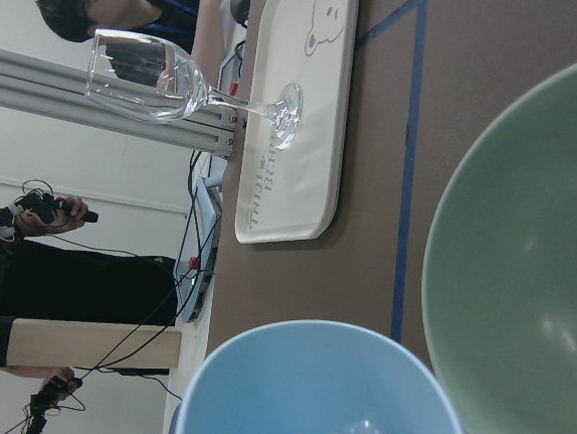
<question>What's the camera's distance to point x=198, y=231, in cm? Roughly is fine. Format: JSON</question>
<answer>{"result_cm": 105}</answer>
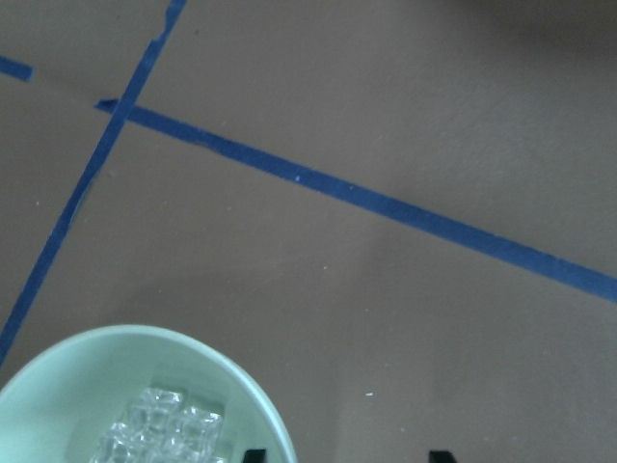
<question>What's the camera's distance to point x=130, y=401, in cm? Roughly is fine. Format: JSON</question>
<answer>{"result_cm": 21}</answer>
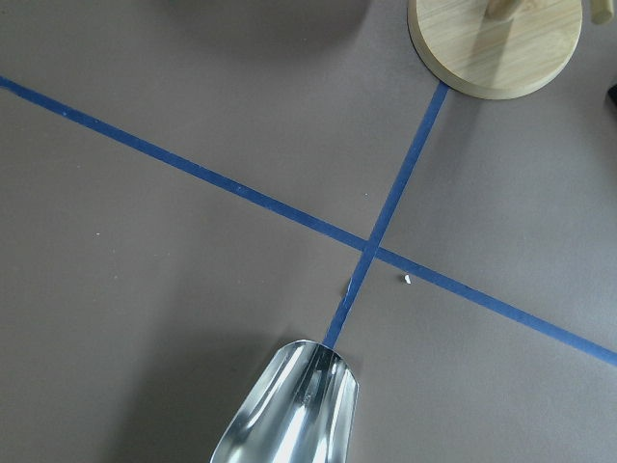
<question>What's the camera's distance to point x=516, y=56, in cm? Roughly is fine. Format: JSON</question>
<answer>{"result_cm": 38}</answer>
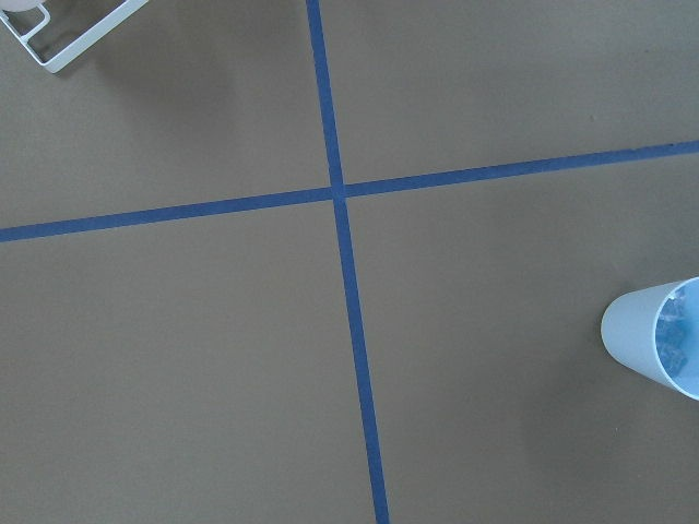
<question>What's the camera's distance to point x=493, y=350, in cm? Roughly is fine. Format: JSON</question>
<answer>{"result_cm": 39}</answer>
